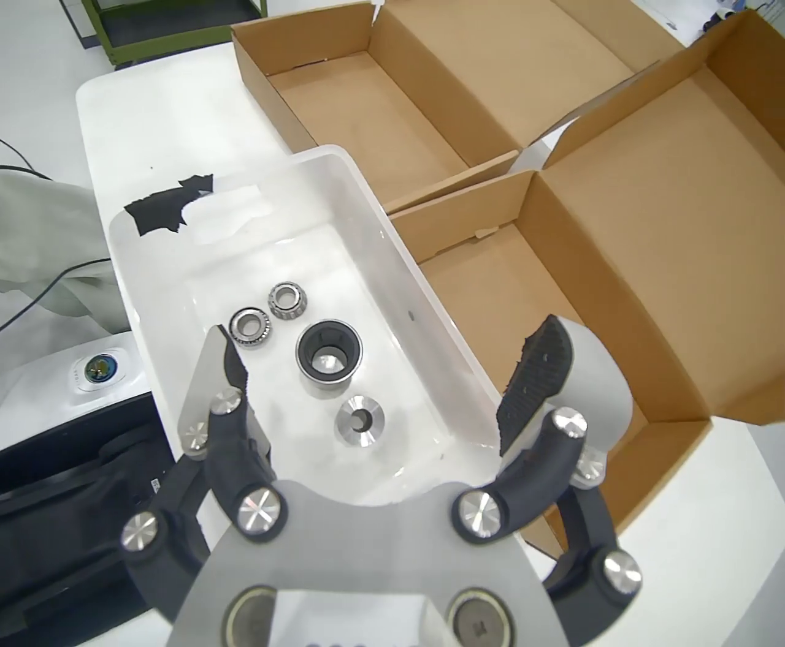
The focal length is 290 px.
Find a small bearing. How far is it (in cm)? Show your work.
Pixel: (287, 302)
Opposite edges: (268, 300), (306, 300)
Size in pixels = 306 - 268 = 38 px
Physical size ≈ 3.7 cm
Distance = focal length * physical size / size in pixels = 290 * 3.7 / 38 = 28.2 cm
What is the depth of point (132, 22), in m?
0.996
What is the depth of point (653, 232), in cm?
27.6
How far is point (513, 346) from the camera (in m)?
0.319
